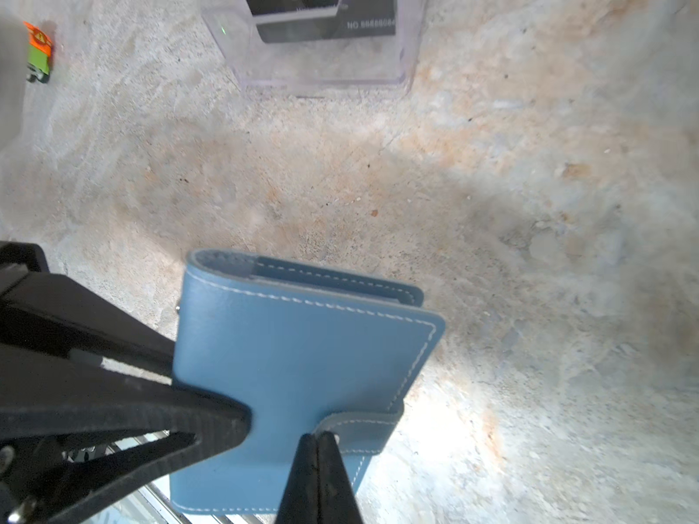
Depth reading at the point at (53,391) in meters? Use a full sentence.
The distance from the camera to the point at (53,391) is 0.062 m.
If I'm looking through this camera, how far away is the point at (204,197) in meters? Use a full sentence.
The range from the camera to the point at (204,197) is 0.206 m.
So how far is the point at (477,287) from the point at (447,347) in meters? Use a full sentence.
A string stretched from the point at (477,287) to the point at (447,347) would measure 0.033 m.
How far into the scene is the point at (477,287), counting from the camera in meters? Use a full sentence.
The range from the camera to the point at (477,287) is 0.155 m.
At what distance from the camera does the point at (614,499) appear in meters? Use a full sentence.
The depth of the point at (614,499) is 0.141 m.
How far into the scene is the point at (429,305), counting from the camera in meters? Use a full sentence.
Along the camera's viewing axis, the point at (429,305) is 0.161 m out.
